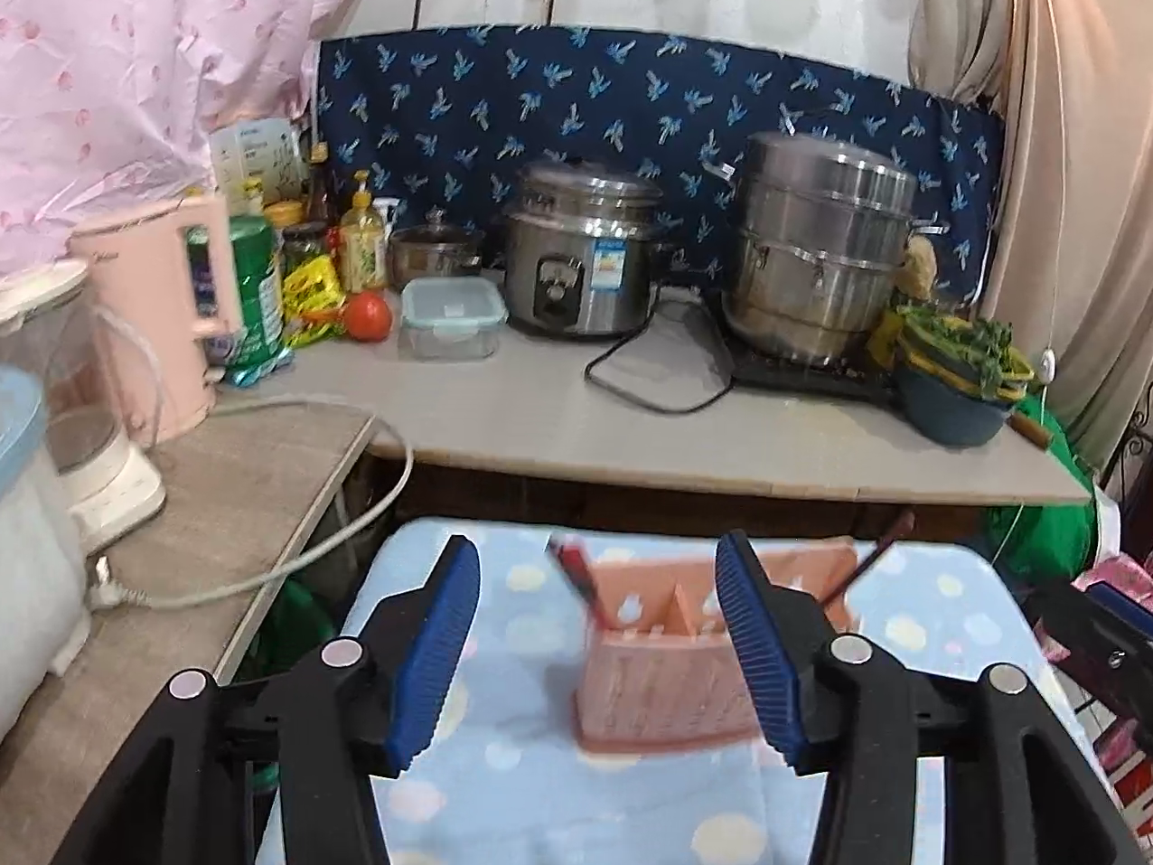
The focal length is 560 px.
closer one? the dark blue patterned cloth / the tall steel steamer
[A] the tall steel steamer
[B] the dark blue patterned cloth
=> A
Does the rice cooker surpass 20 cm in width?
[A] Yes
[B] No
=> A
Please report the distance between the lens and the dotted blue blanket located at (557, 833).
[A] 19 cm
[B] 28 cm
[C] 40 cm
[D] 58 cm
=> B
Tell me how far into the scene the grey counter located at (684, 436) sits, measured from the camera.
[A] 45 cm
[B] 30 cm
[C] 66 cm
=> C
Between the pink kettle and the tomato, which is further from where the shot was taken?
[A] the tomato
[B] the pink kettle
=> A
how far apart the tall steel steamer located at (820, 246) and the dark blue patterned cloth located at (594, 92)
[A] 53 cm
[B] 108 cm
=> A
